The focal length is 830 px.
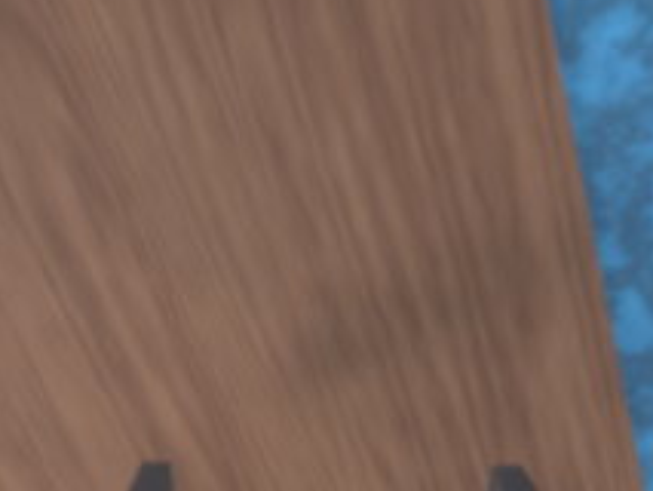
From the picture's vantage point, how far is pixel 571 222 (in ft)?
0.538

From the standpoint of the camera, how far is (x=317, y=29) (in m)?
0.146

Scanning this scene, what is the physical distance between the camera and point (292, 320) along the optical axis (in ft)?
0.567

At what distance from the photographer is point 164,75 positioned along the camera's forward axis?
0.149 metres

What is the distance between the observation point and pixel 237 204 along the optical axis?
0.161 m

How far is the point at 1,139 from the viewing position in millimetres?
154

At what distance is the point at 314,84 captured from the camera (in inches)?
5.93

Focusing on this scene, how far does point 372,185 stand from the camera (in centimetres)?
16.0
